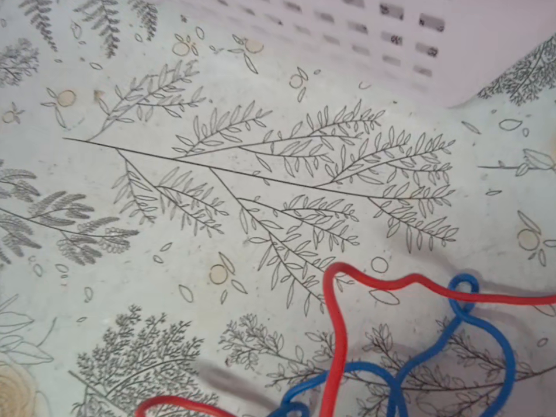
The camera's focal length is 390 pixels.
Depth reading at pixel column 124, row 168, in mm? Digits only.
176
what depth is pixel column 223, row 257 at
[mm] Digits only.
156
Quick one: depth of pixel column 44, row 142, in mm? Digits only.
188
